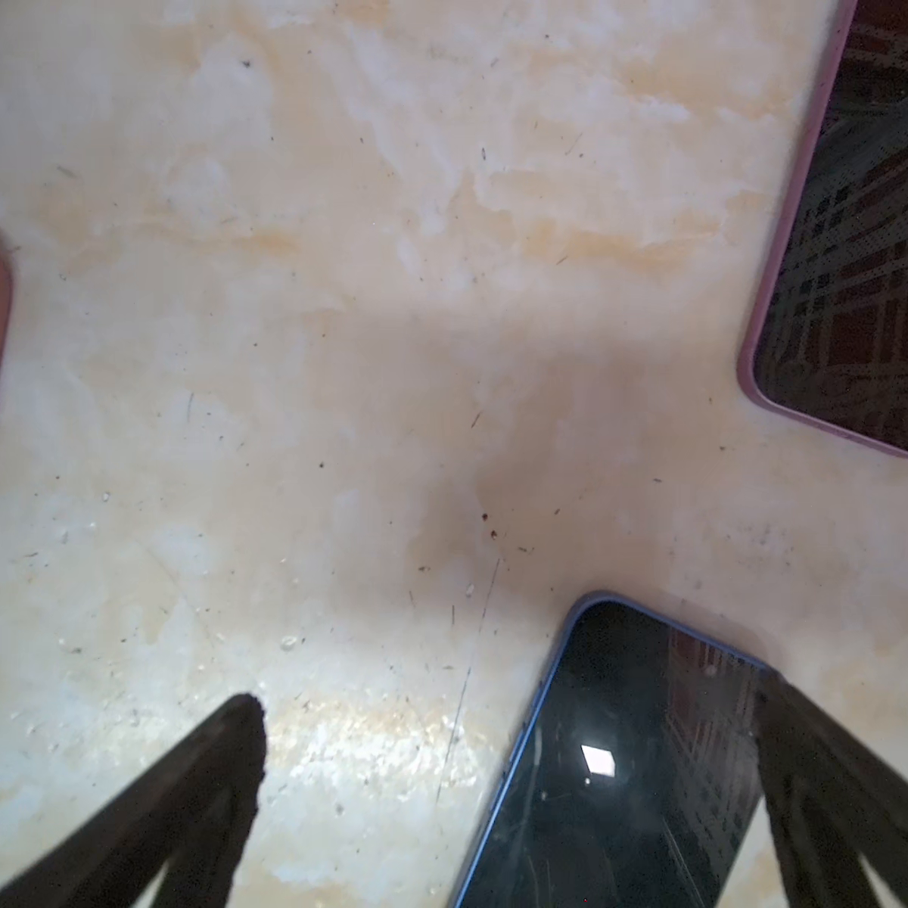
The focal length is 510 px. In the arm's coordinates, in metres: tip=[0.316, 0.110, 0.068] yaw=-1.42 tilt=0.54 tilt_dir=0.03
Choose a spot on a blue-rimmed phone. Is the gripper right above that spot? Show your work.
Blue-rimmed phone: at (626, 772)
Going straight down, the gripper lands at: (494, 641)
Error right in the picture ≈ 0.036 m
Error up in the picture ≈ -0.033 m
Picture right, in the arm's axes = (cos(yaw), sin(yaw)) = (cos(-1.42), sin(-1.42)) = (0.150, -0.989)
Picture up, in the arm's axes = (-sin(yaw), cos(yaw)) = (0.989, 0.150)
Move = error right × picture right + error up × picture up = 0.036 × (0.150, -0.989) + (-0.033) × (0.989, 0.150) = (-0.027, -0.041) m
Goal = tip + move = (0.316, 0.110) + (-0.027, -0.041) = (0.289, 0.069) m
Length of the move = √((-0.027)² + (-0.041)²) = 0.049 m
Lined up (within 0.02 m)? 0.049 ≥ 0.02, so no
